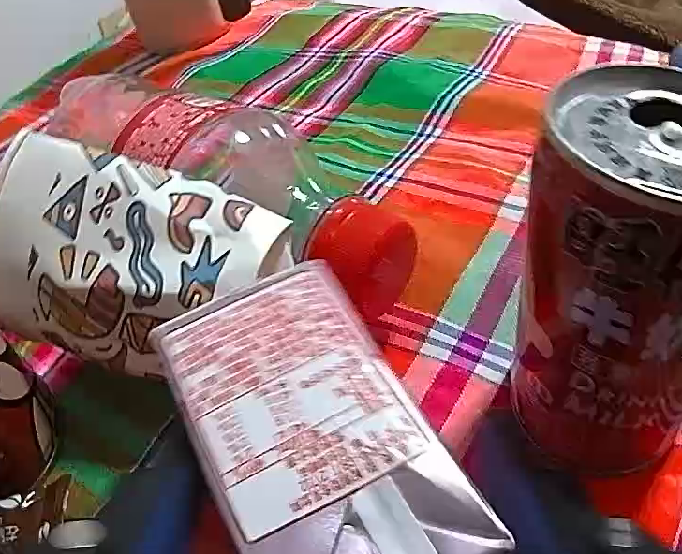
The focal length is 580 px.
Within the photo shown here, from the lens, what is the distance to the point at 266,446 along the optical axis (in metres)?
0.090

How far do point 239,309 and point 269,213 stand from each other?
3.3 centimetres

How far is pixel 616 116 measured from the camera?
9.2 centimetres

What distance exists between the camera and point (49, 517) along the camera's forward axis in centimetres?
13.0

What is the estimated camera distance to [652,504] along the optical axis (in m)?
0.117

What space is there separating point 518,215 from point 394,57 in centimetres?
14.3

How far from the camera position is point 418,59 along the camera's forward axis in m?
0.292

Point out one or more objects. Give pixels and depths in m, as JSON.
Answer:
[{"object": "pink drink carton", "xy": [327, 433], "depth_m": 0.090}, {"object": "patterned paper cup", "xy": [130, 256], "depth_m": 0.127}]

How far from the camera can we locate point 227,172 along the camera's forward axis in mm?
152

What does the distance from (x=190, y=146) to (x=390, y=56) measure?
179 millimetres

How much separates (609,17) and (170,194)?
44.1 centimetres

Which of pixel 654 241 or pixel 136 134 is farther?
pixel 136 134

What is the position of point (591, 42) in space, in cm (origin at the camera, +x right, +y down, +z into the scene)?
(14.1, -13.2, 28.6)

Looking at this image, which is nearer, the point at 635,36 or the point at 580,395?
the point at 580,395

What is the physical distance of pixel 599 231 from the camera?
0.085 meters

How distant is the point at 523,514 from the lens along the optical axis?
0.277 feet

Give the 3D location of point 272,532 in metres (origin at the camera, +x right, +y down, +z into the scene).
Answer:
(-0.010, 0.038, 0.081)
